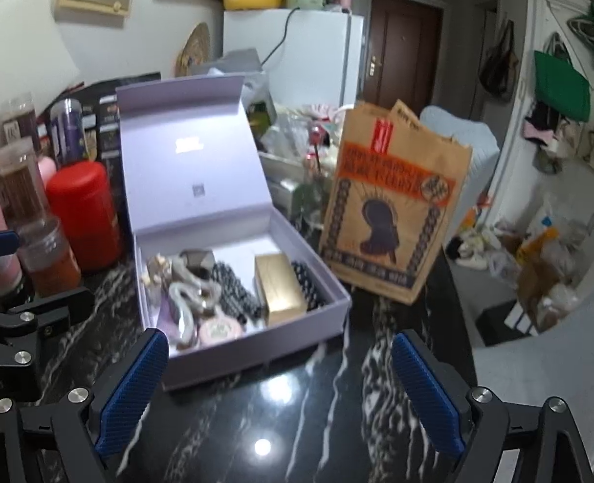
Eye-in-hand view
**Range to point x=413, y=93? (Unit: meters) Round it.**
3.34 m.

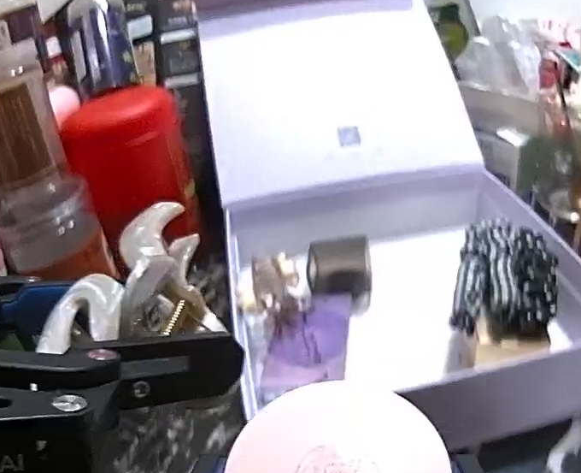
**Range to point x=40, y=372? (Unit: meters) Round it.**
0.10 m.

